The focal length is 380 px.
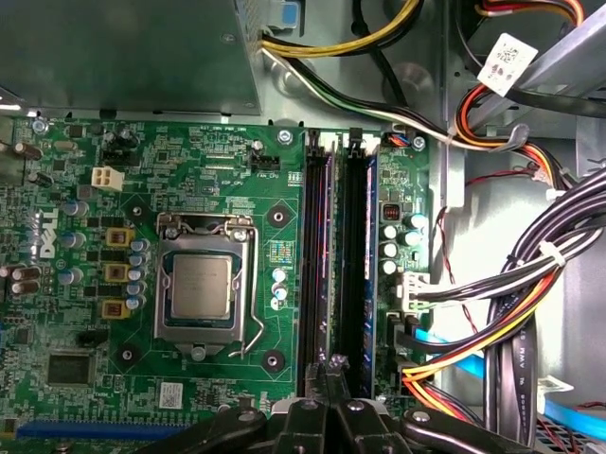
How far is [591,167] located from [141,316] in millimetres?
222

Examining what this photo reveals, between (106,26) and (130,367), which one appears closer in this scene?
(106,26)

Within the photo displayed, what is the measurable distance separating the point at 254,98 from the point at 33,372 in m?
0.181

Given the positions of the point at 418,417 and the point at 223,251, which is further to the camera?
the point at 223,251

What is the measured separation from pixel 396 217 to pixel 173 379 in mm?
142

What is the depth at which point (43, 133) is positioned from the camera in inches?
7.87

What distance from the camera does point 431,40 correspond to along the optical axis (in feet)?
0.715

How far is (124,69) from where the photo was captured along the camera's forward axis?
165 mm

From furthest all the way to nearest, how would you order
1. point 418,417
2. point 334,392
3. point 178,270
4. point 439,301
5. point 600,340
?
point 600,340
point 178,270
point 439,301
point 334,392
point 418,417

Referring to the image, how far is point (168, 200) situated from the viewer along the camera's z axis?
0.653ft

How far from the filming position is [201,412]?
191 millimetres

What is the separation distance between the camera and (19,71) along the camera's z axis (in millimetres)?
170

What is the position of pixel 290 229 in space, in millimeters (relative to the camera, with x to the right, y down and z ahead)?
(-6, -2, 199)

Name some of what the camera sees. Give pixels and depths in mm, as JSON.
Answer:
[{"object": "processor socket", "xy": [201, 287], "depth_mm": 191}, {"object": "green motherboard", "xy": [190, 170], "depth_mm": 201}]

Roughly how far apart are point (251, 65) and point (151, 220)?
0.095 m

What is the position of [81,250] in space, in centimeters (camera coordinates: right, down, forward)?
(-11.6, 0.9, 19.6)

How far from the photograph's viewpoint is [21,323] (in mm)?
193

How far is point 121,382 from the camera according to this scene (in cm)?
19.1
